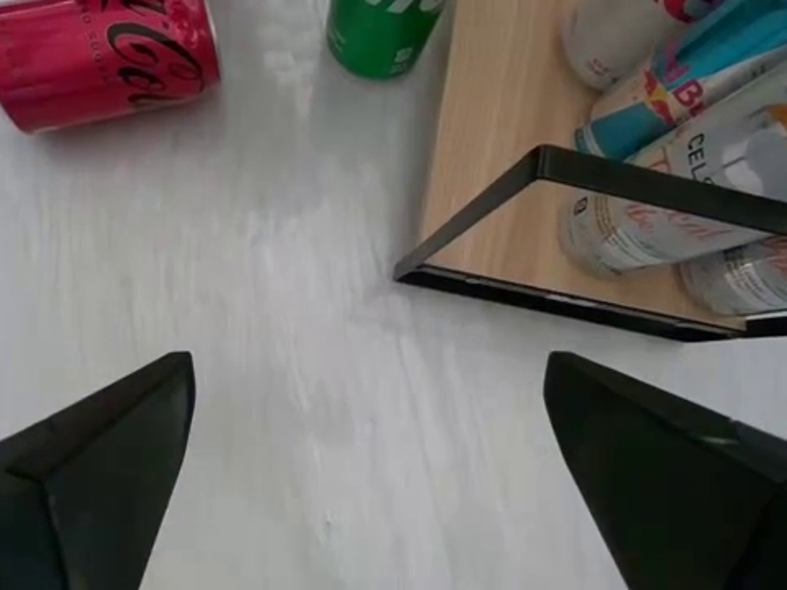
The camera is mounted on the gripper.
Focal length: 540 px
Query: Depth reading at the green can at (379,30)?
Result: The camera is 305 millimetres from the green can at (379,30).
Query: How far ahead of the fingertips, along the gripper's axis, is the red can at (81,59)?
Result: That'd be 202 millimetres.
Query: Is the red can at (81,59) to the gripper's left or to its right?
Result: Left, that's it.
